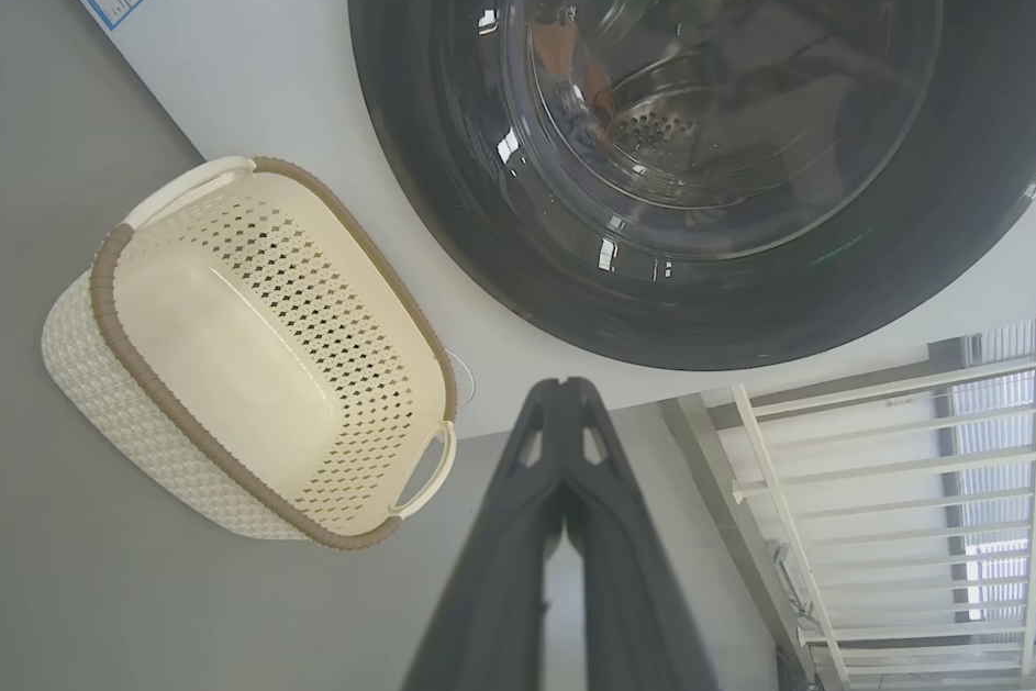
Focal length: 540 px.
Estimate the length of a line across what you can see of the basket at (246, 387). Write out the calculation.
Actual size ~ 23.4 cm
Edge pixels: (153, 477), (381, 259)
Size in the image = sqrt((381 - 153)**2 + (477 - 259)**2) = 315 px
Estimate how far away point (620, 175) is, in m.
0.442
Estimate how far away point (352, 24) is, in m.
0.354
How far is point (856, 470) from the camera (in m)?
1.682
